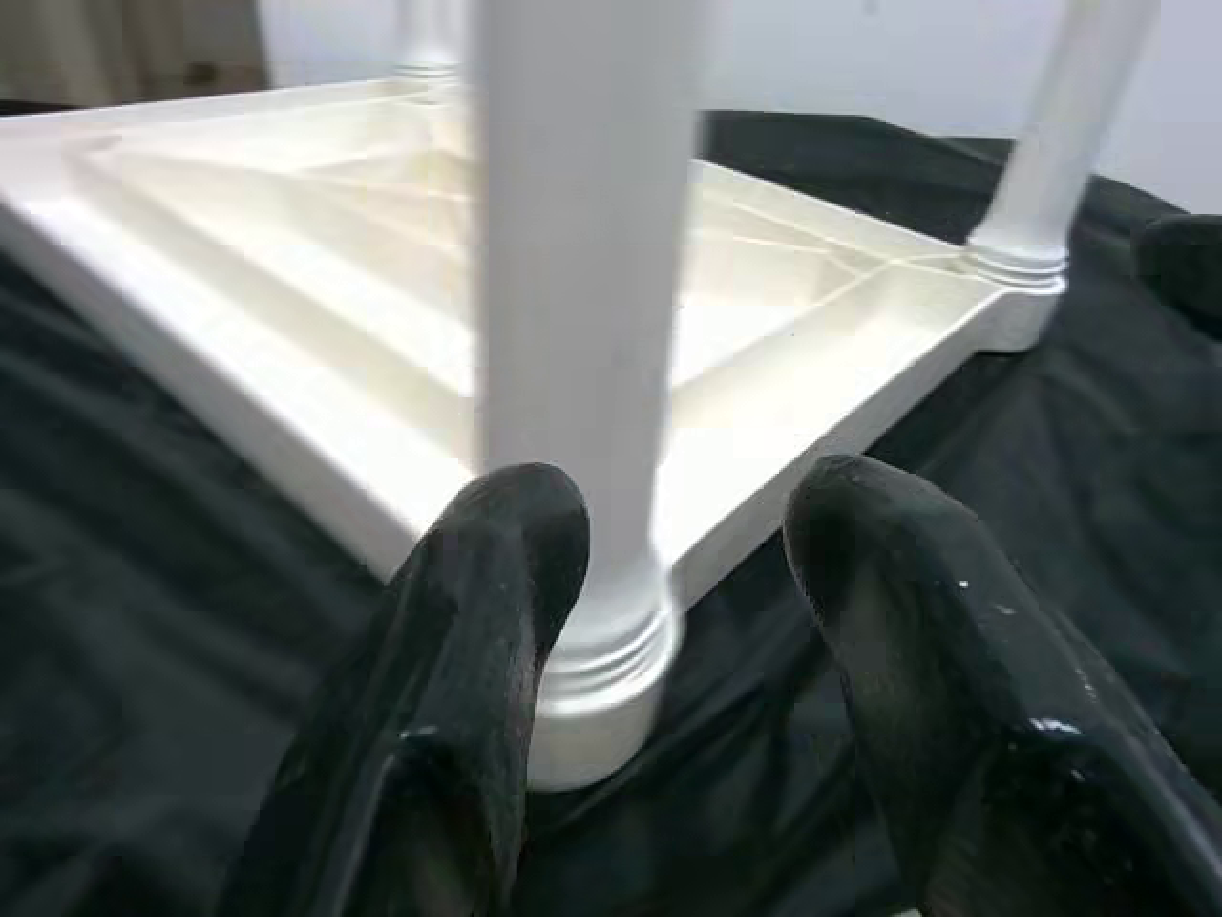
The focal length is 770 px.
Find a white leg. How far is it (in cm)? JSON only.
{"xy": [587, 81], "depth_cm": 10.4}
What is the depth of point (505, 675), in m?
0.063
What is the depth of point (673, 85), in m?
0.108
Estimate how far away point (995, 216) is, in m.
0.339
